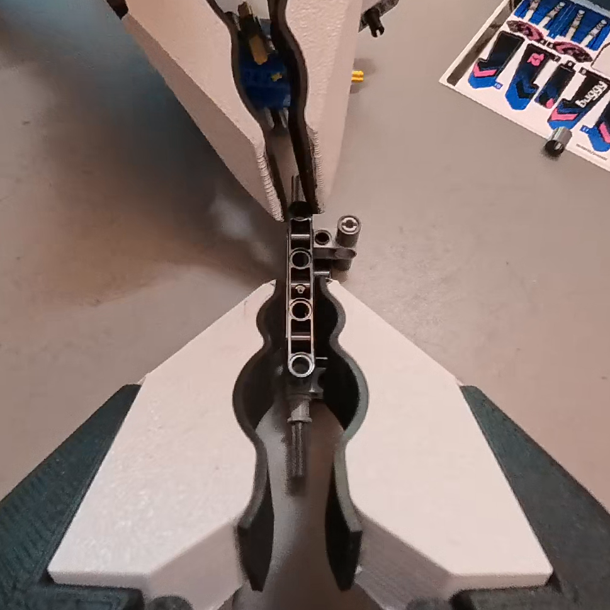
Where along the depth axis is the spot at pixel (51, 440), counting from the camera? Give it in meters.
Around 0.152 m.

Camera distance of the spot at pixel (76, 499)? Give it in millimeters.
Around 71 mm.

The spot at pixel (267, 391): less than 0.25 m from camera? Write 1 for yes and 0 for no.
1

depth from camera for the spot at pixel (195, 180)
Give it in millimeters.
Around 194 mm.

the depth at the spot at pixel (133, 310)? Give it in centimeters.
Around 17.1 cm.

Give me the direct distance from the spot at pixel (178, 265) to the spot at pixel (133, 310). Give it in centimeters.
Around 2.2 cm.

